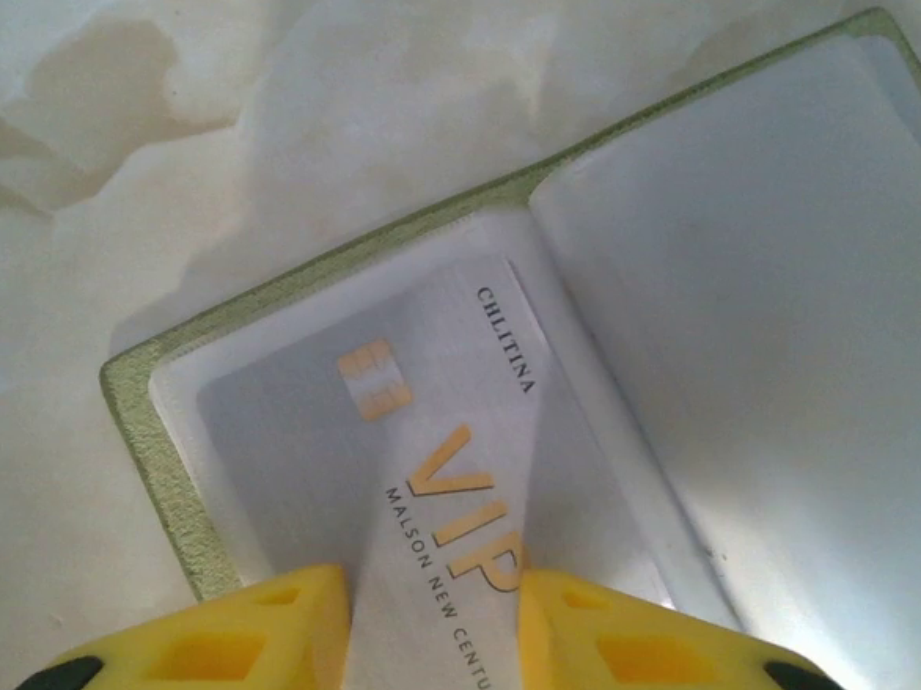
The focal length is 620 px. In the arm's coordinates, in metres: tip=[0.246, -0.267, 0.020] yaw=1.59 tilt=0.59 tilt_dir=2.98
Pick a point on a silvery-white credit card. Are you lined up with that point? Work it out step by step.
Silvery-white credit card: pixel (296, 447)
Where the gripper would land: (431, 598)
Offset right in the picture ≈ -0.021 m
Offset up in the picture ≈ 0.022 m
Picture right, in the arm's axes = (cos(yaw), sin(yaw)) = (cos(1.59), sin(1.59)) = (-0.019, 1.000)
Picture up, in the arm's axes = (-sin(yaw), cos(yaw)) = (-1.000, -0.019)
Move = offset right × picture right + offset up × picture up = -0.021 × (-0.019, 1.000) + 0.022 × (-1.000, -0.019) = (-0.022, -0.021) m
New position = tip + move = (0.246, -0.267) + (-0.022, -0.021) = (0.224, -0.288) m
Distance to move = √((-0.022)² + (-0.021)²) = 0.030 m
Lined up (within 0.02 m)? 0.030 ≥ 0.02, so no
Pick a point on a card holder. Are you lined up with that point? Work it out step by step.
Card holder: pixel (154, 447)
Where the gripper would land: (431, 598)
Offset right in the picture ≈ -0.045 m
Offset up in the picture ≈ 0.022 m
Picture right, in the arm's axes = (cos(yaw), sin(yaw)) = (cos(1.59), sin(1.59)) = (-0.019, 1.000)
Picture up, in the arm's axes = (-sin(yaw), cos(yaw)) = (-1.000, -0.019)
Move = offset right × picture right + offset up × picture up = -0.045 × (-0.019, 1.000) + 0.022 × (-1.000, -0.019) = (-0.021, -0.045) m
New position = tip + move = (0.246, -0.267) + (-0.021, -0.045) = (0.225, -0.312) m
Distance to move = √((-0.021)² + (-0.045)²) = 0.050 m
Lined up (within 0.02 m)? 0.050 ≥ 0.02, so no
